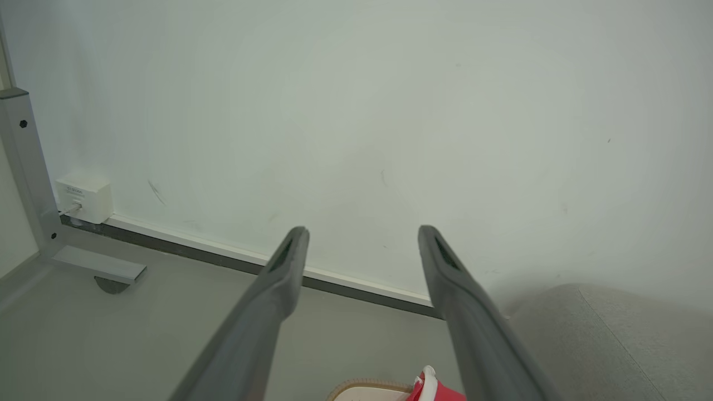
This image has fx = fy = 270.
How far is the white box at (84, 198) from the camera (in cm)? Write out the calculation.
Real size ≈ 10.7 cm
Opposite edges: (81, 173), (88, 221)
Apparent size = √((88 − 81)² + (221 − 173)²) = 49 px
Depth = focal length × real size / apparent size = 270 × 10.7 / 49 = 59.0 cm
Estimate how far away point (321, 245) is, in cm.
68.1
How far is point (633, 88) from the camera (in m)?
0.484
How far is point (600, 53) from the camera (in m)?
0.457
